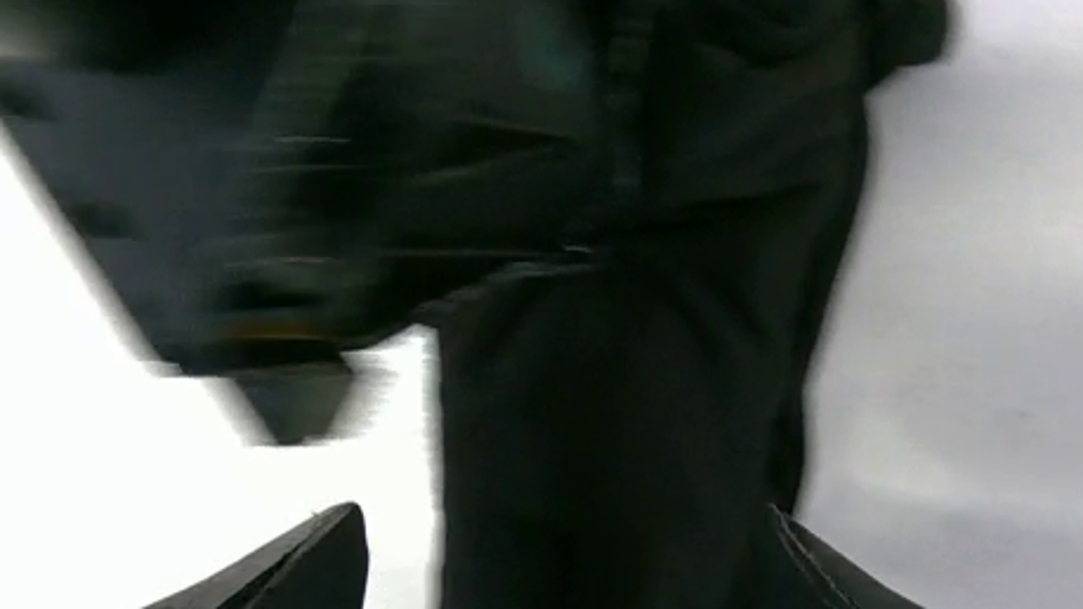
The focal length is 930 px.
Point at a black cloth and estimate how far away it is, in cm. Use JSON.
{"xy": [626, 418], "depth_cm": 17.5}
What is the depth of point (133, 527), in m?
0.24
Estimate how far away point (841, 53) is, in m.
0.15
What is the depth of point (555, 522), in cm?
16.9
